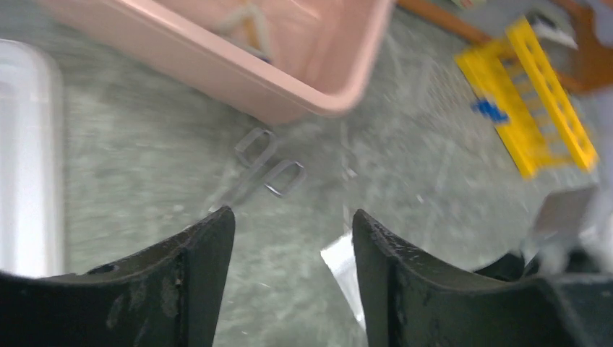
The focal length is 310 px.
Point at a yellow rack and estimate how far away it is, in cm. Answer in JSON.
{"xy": [507, 69], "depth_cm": 51.2}
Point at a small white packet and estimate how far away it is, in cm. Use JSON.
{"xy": [337, 253], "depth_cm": 37.3}
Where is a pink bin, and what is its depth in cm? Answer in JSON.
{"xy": [326, 32], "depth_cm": 37.9}
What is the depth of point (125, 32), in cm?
24.3
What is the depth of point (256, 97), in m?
0.27
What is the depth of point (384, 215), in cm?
40.6
